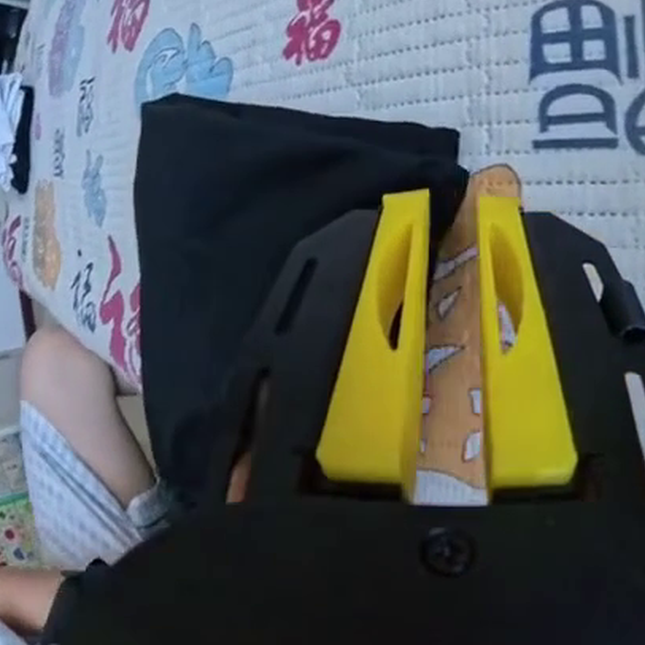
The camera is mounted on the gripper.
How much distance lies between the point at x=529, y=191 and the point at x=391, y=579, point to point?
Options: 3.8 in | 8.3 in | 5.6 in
5.6 in
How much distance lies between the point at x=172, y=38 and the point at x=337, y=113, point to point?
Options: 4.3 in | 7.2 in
7.2 in
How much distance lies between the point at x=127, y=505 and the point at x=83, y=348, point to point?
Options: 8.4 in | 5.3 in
8.4 in
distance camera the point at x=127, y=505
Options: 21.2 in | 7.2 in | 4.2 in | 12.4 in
21.2 in
